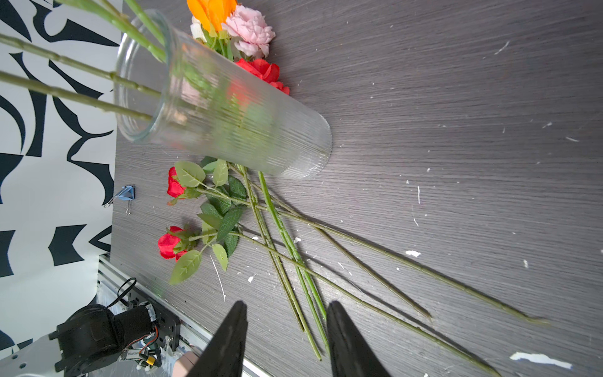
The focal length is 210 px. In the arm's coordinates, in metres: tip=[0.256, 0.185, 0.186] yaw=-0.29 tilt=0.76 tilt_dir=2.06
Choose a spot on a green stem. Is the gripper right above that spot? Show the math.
Green stem: pixel (290, 245)
Going straight down, the gripper lands at: (370, 245)
Offset right in the image ≈ -0.101 m
Offset up in the image ≈ -0.009 m
Image right, in the arm's axes = (cos(yaw), sin(yaw)) = (cos(-0.29), sin(-0.29)) = (0.958, -0.286)
Image up, in the arm's axes = (-sin(yaw), cos(yaw)) = (0.286, 0.958)
Move = offset right × image right + offset up × image up = -0.101 × (0.958, -0.286) + (-0.009) × (0.286, 0.958) = (-0.099, 0.020) m
New position = tip + move = (0.256, 0.185) + (-0.099, 0.020) = (0.157, 0.205) m
Distance to move = √((-0.099)² + 0.020²) = 0.101 m
Lined up (within 0.02 m)? 0.101 ≥ 0.02, so no
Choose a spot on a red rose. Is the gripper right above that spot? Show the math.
Red rose: pixel (267, 71)
Going straight down, the gripper lands at: (370, 245)
Offset right in the image ≈ -0.113 m
Offset up in the image ≈ 0.202 m
Image right, in the arm's axes = (cos(yaw), sin(yaw)) = (cos(-0.29), sin(-0.29)) = (0.958, -0.286)
Image up, in the arm's axes = (-sin(yaw), cos(yaw)) = (0.286, 0.958)
Move = offset right × image right + offset up × image up = -0.113 × (0.958, -0.286) + 0.202 × (0.286, 0.958) = (-0.050, 0.226) m
New position = tip + move = (0.256, 0.185) + (-0.050, 0.226) = (0.206, 0.411) m
Distance to move = √((-0.050)² + 0.226²) = 0.231 m
Lined up (within 0.02 m)? 0.231 ≥ 0.02, so no
